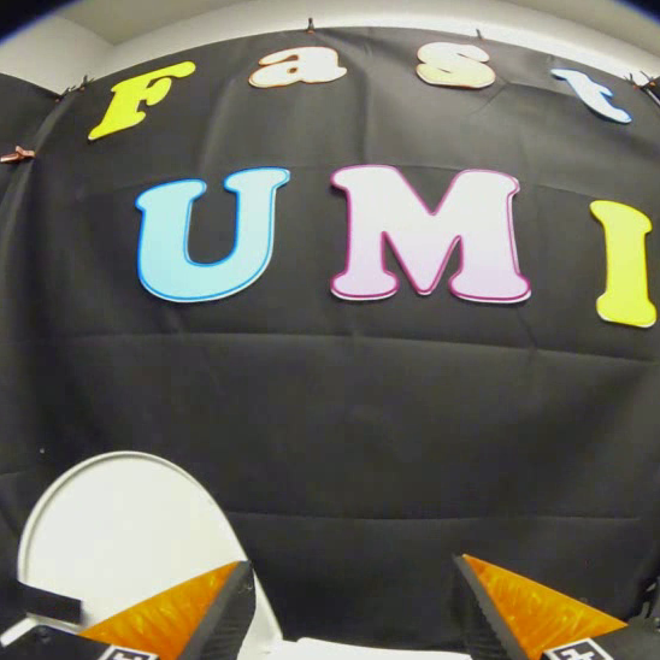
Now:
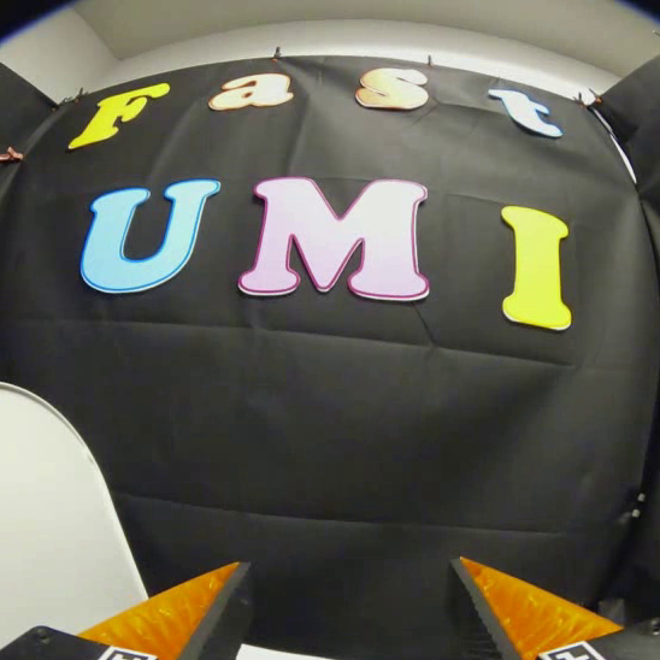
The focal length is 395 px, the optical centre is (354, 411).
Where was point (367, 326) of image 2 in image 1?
[470, 331]
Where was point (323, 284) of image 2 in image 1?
[423, 287]
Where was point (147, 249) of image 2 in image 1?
[217, 251]
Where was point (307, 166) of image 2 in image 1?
[385, 152]
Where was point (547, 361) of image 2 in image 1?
[634, 359]
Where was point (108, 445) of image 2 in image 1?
[204, 465]
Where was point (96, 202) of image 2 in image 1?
[142, 198]
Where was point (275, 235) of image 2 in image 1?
[364, 232]
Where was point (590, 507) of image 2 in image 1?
out of view
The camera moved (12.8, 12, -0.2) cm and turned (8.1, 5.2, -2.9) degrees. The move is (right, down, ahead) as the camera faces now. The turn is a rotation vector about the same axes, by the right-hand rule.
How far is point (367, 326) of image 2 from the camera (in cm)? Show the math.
Match in image 1: (470, 331)
Lens distortion: too large to triangulate
Depth by eye ≈ 70.6 cm
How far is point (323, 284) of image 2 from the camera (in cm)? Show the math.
Match in image 1: (423, 287)
Lens distortion: too large to triangulate
Depth by eye ≈ 70.3 cm
